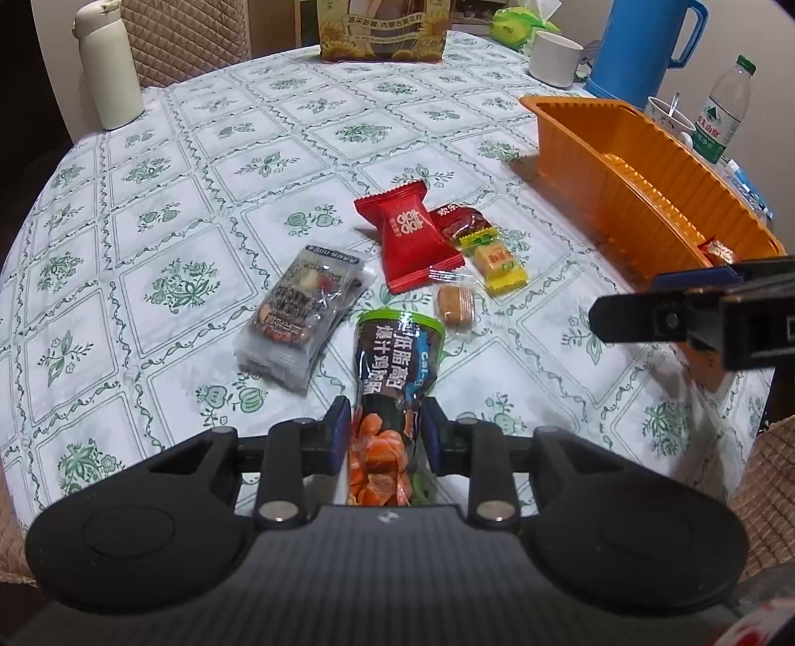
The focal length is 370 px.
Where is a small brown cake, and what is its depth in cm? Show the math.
Position in the image: (455, 306)
Edge pixels: (455, 284), (455, 331)
Apparent size = 331 - 284 = 47 px
True size: about 2.7 cm
Distance = focal length * true size / apparent size = 370 * 2.7 / 47 = 21.3 cm
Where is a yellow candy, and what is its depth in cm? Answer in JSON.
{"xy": [497, 263], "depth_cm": 22.6}
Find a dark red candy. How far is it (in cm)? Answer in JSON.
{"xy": [459, 223], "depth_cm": 24.1}
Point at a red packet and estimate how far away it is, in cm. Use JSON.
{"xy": [409, 236], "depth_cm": 21.7}
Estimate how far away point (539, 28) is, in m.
0.54
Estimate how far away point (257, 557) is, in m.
0.05
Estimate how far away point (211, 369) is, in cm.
18.5
